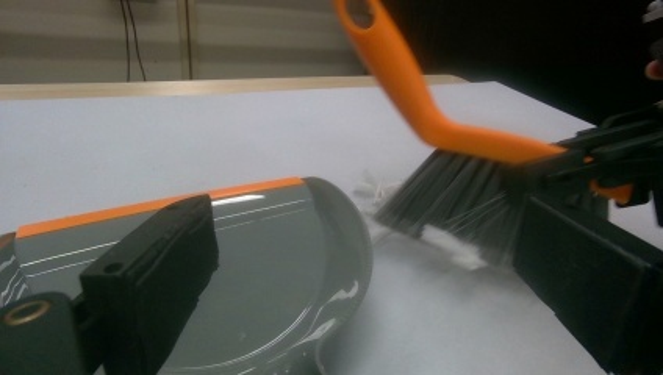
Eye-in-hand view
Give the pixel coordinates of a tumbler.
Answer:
Not in the image
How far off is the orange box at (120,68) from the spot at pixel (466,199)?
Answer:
No orange box visible
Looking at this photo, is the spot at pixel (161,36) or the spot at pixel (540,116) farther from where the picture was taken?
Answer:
The spot at pixel (161,36)
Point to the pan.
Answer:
(274,258)
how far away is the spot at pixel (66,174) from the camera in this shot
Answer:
0.237 meters
